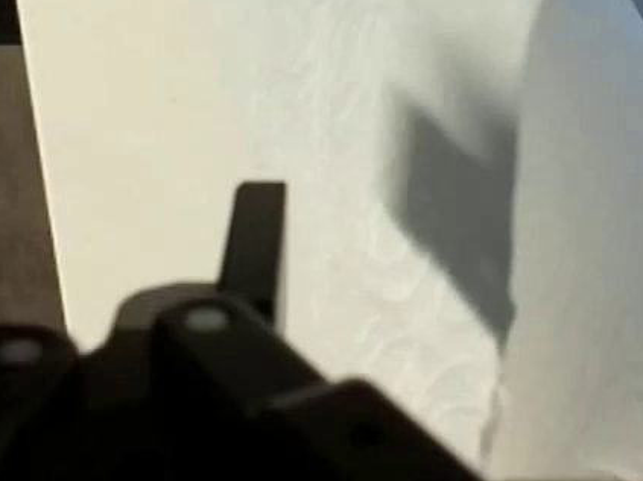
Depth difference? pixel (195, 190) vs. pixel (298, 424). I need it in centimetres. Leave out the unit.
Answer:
38.1
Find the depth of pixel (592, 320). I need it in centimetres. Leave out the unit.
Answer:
20.5
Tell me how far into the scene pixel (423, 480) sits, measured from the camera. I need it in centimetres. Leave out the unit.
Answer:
9.0
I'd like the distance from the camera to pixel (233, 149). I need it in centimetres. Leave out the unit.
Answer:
46.5
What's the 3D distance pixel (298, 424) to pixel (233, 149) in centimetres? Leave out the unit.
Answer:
37.4
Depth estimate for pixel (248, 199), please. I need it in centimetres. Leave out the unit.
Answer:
15.4
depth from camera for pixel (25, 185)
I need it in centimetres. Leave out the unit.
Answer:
151.7
